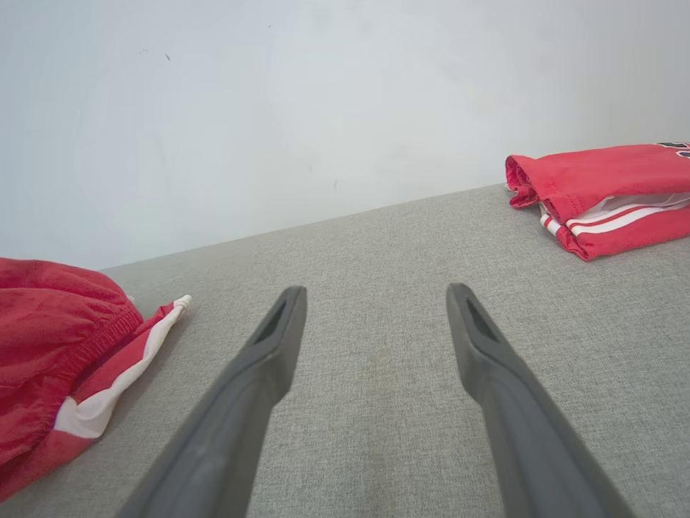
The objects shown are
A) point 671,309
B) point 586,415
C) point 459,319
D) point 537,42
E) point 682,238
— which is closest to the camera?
point 459,319

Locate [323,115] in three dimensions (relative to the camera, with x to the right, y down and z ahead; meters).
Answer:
(-0.031, -0.224, 0.573)

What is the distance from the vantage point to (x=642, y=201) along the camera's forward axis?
0.246 metres

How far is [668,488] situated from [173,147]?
718 mm

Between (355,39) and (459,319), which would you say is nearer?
(459,319)

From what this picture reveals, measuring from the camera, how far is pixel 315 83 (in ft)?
1.820

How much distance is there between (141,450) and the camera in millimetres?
215

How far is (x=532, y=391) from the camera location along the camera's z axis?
6.5 cm

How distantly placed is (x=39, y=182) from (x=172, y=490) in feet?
2.793

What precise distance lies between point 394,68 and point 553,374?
49.5 cm

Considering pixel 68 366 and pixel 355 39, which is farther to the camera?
pixel 355 39

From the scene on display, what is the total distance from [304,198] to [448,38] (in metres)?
0.331

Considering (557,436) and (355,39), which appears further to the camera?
(355,39)

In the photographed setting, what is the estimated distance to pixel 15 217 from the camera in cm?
74.2

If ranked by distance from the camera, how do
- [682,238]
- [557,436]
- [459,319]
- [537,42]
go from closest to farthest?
1. [557,436]
2. [459,319]
3. [682,238]
4. [537,42]

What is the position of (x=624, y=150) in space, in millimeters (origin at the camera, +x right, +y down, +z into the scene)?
(281, -111, 324)

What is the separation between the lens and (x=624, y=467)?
0.419ft

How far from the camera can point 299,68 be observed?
0.550 m

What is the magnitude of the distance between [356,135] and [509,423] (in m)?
0.567

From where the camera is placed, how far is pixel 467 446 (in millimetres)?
157

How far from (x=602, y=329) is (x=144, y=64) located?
2.255ft

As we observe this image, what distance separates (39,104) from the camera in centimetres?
63.2

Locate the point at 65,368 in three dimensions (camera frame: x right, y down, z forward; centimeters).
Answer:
(-18.7, 7.4, 24.8)
